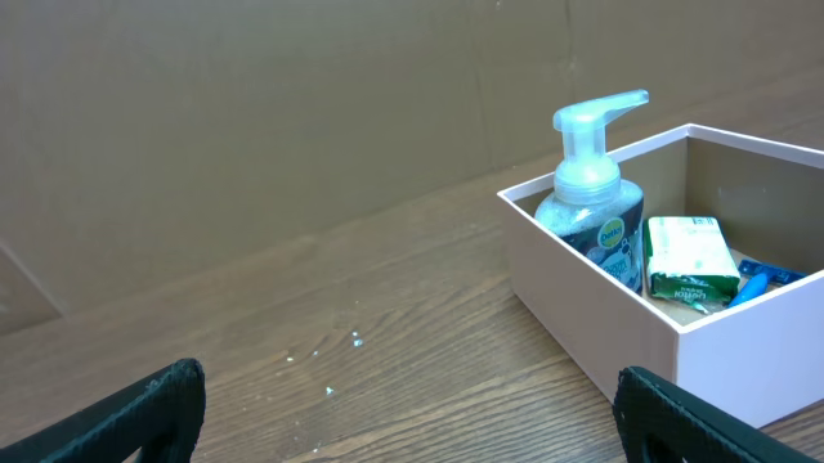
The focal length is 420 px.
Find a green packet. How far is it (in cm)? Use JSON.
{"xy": [693, 275], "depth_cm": 30.8}
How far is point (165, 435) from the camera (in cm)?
8.2
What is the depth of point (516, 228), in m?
0.33
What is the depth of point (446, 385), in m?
0.31
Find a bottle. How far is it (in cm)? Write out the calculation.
Location: (590, 211)
Edge pixels: (553, 188), (641, 191)
Apparent span = √((641 − 553)² + (191 − 188)²) = 88 px
True span ≈ 6.5 cm
Depth = focal length × true span / apparent span = 420 × 6.5 / 88 = 31.0 cm
